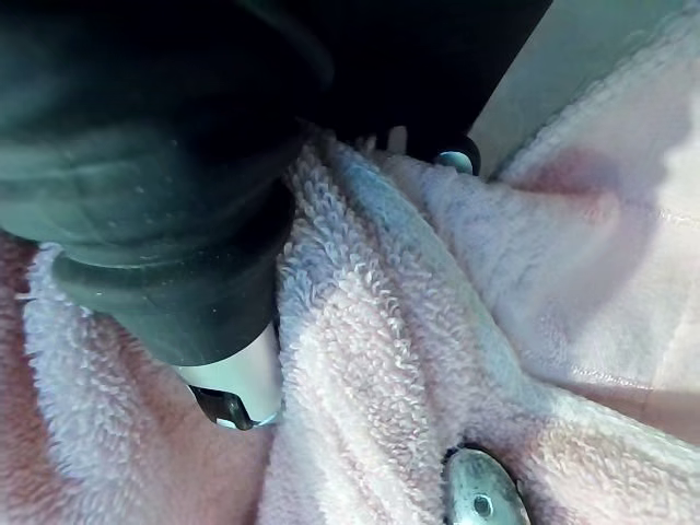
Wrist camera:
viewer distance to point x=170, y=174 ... 0.053 meters
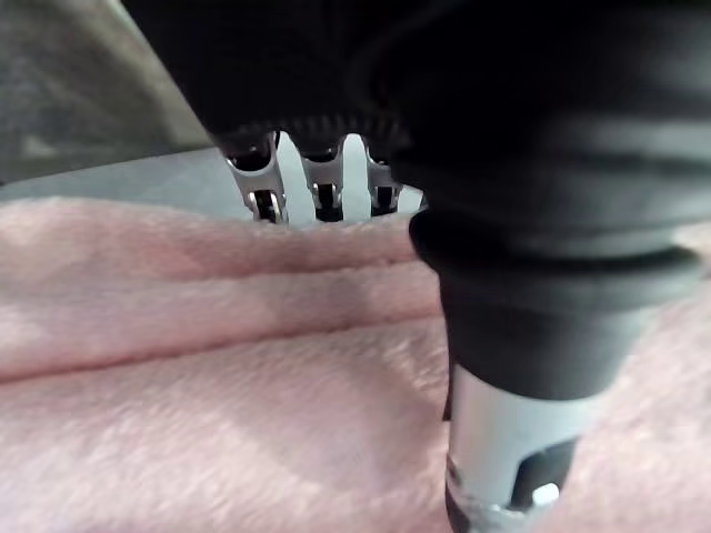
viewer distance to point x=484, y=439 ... 0.081 meters
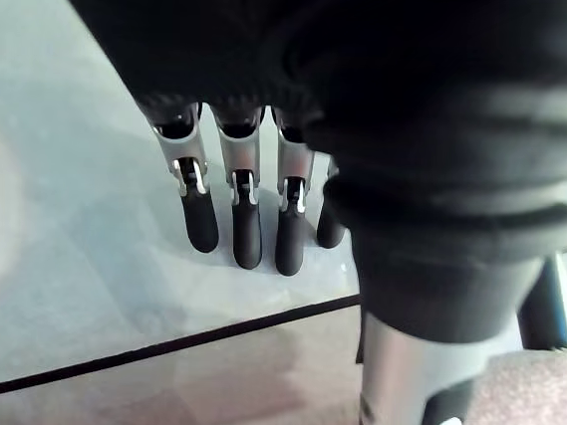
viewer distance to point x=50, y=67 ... 0.132 meters
